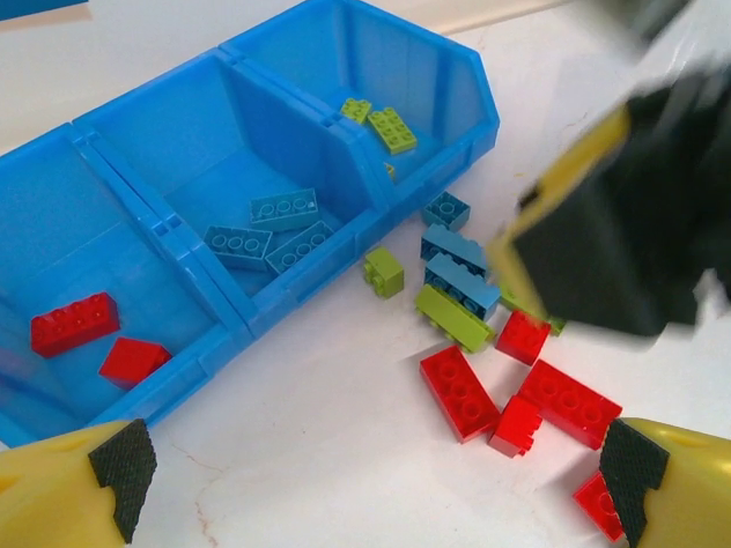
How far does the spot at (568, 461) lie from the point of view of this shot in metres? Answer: 0.316 m
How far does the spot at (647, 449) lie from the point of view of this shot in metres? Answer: 0.079 m
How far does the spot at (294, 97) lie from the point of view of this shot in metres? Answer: 0.385 m
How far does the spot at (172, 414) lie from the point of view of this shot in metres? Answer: 0.353 m
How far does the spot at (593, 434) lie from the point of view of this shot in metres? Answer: 0.305 m
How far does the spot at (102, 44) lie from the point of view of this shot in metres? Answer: 0.514 m
